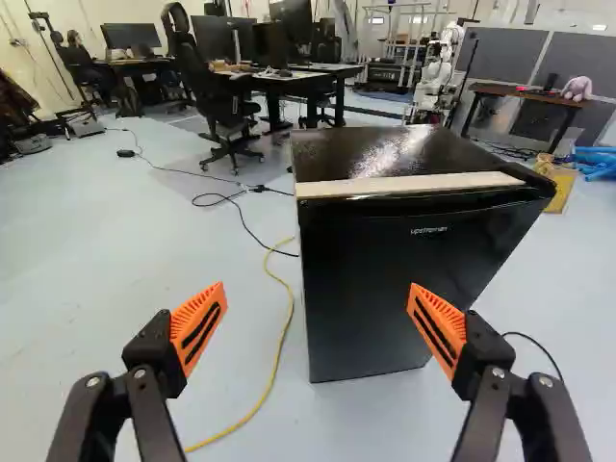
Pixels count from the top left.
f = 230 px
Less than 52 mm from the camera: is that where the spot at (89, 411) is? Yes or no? no
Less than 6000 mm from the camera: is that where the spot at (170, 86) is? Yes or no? yes
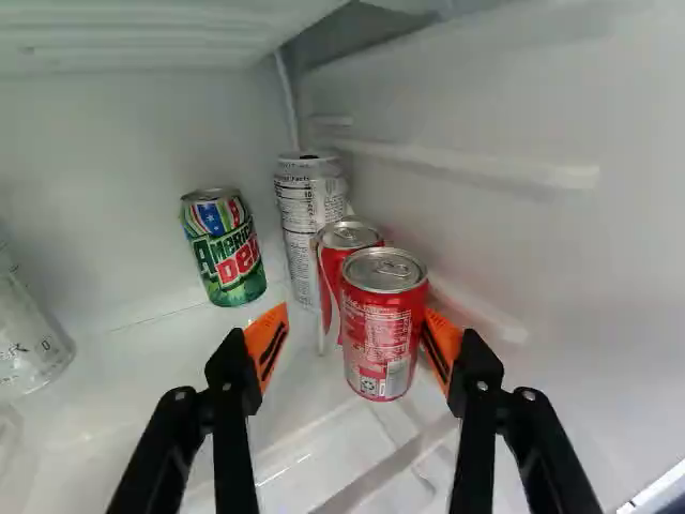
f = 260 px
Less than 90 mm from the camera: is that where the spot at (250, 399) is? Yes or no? no
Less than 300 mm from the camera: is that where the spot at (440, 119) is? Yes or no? yes
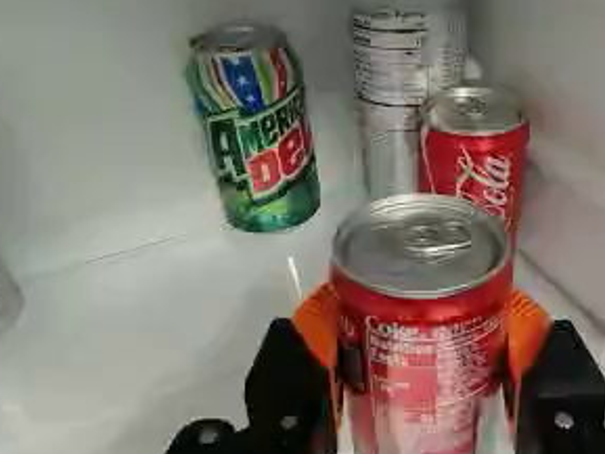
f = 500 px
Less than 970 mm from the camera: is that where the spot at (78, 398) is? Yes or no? yes
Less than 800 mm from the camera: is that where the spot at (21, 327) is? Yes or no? yes
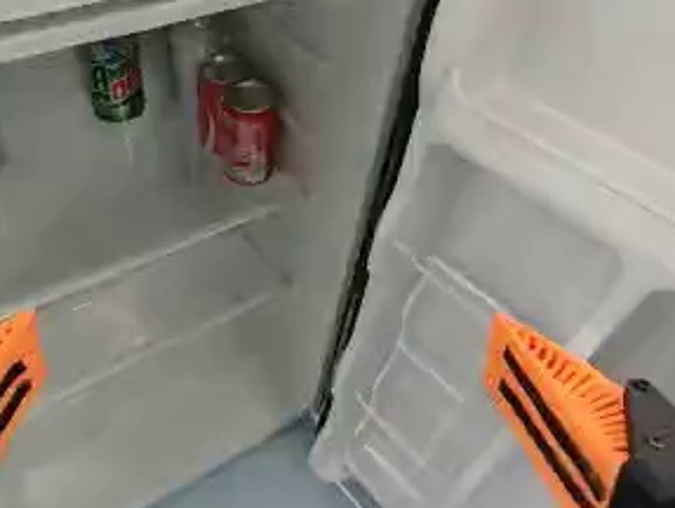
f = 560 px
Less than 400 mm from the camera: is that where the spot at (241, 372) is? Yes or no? no
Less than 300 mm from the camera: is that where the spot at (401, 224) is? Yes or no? no
